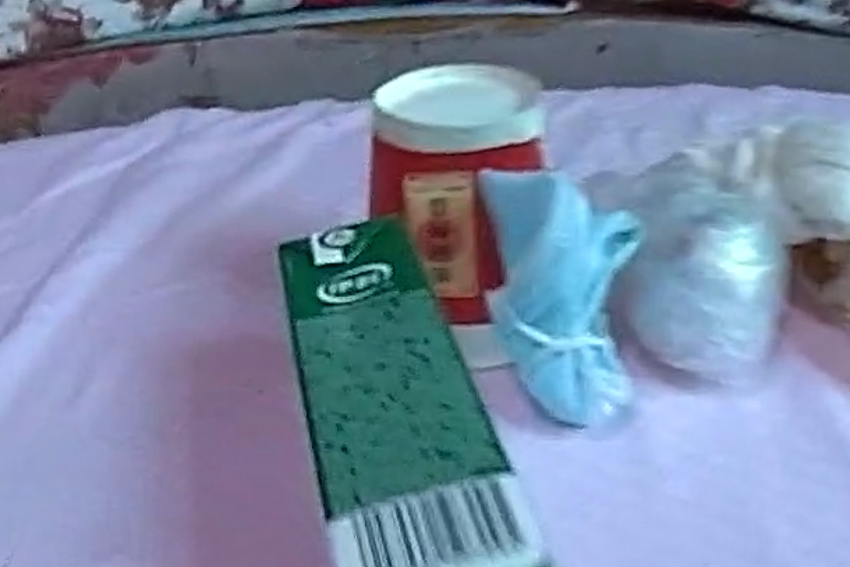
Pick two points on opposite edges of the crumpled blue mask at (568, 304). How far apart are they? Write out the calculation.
Real span ~ 7.3 cm
Endpoints: (557, 173), (579, 428)
Apparent span = sqrt((579 - 557)**2 + (428 - 173)**2) = 256 px
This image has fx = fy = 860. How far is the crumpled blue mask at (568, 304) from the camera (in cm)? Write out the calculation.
Depth = focal length * real span / apparent span = 860 * 7.3 / 256 = 24.5 cm
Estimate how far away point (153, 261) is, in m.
0.327
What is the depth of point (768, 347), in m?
0.248
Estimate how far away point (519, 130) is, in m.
0.238
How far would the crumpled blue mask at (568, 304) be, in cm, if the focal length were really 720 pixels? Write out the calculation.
Depth = focal length * real span / apparent span = 720 * 7.3 / 256 = 20.5 cm
